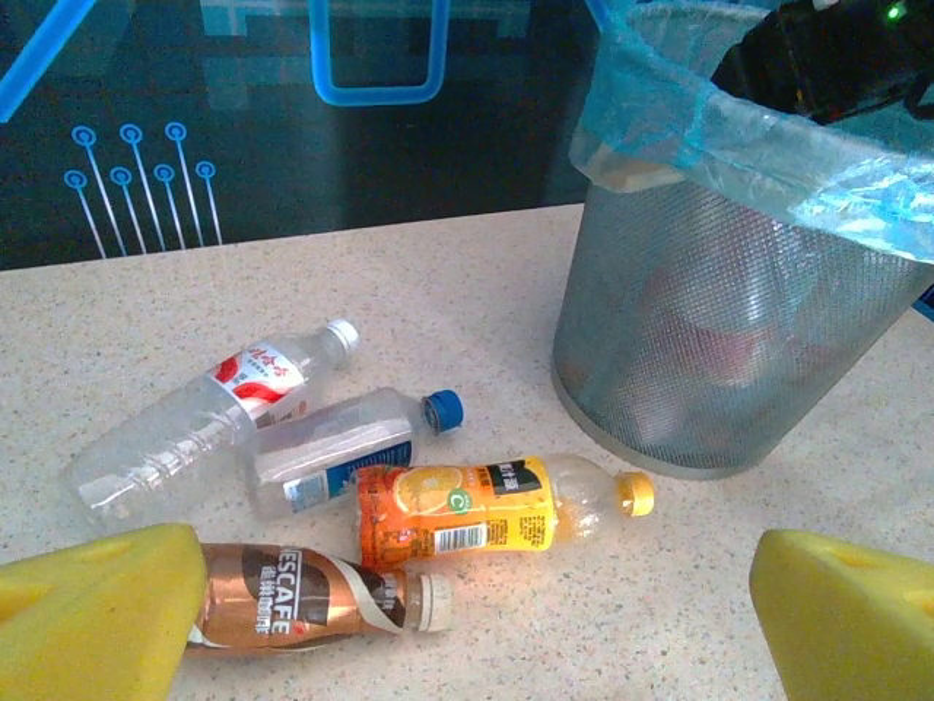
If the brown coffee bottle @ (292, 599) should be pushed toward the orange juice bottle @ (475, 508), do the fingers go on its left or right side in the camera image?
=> left
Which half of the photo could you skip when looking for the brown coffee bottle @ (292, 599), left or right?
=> right
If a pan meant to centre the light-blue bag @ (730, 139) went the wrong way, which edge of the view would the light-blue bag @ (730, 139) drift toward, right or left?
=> right
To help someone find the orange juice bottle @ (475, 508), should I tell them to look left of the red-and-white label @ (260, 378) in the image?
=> no
